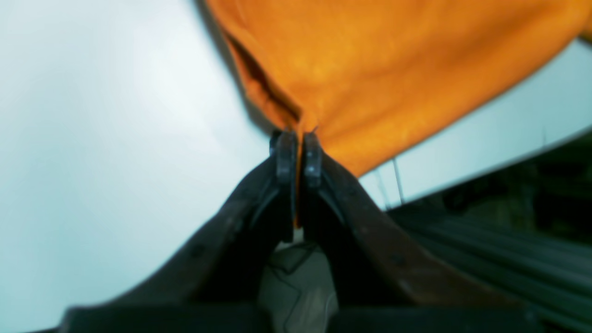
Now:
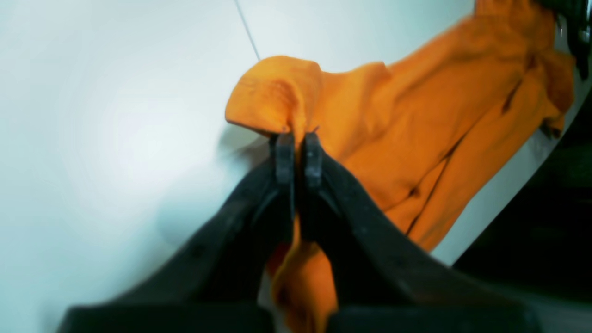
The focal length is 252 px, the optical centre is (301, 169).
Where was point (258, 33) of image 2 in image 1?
out of view
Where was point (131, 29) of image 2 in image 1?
out of view
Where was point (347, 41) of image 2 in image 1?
out of view
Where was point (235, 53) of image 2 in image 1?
out of view
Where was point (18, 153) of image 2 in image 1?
out of view
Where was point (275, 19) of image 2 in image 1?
out of view
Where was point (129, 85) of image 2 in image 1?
out of view
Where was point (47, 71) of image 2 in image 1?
out of view
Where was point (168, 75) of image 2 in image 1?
out of view
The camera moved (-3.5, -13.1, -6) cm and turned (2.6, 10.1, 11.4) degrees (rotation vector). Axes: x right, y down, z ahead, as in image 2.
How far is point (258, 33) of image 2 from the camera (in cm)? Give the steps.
Same point in image 1: out of view, so can't triangulate
Depth by eye ≈ 16.4 cm
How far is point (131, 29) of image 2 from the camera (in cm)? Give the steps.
Same point in image 1: out of view, so can't triangulate
Depth by eye ≈ 13.4 cm
